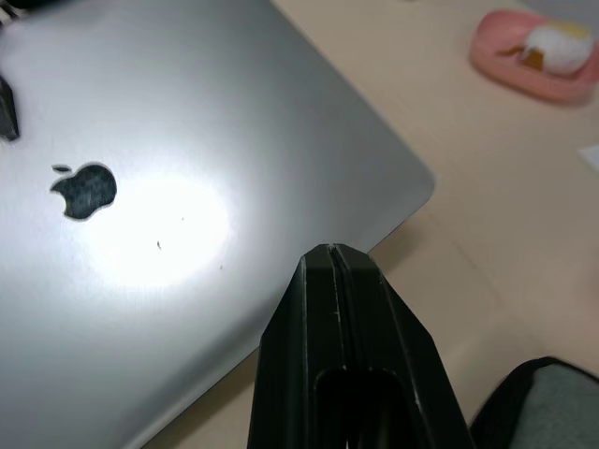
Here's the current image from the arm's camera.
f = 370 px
<question>what is distance between the spot at (147, 216) and the spot at (533, 414)
In centimetres, please.</question>
<answer>~19.5 cm</answer>
<question>what is distance between the spot at (136, 296) and the spot at (7, 98)
In centimetres, please.</question>
<answer>~12.9 cm</answer>
<question>what is distance between the spot at (89, 133) and the spot at (43, 262)
In centimetres, please.</question>
<answer>~6.8 cm</answer>
<question>Which is farther out, the spot at (7, 98) or the spot at (136, 296)?</question>
<answer>the spot at (7, 98)</answer>
<question>Can you tell how much farther the camera is from the spot at (147, 216) than from the spot at (374, 341)? In centimetres, please.</question>
<answer>~10.0 cm</answer>
<question>What's the depth to the spot at (533, 414)? In centimetres, please.</question>
<answer>~16.3 cm</answer>
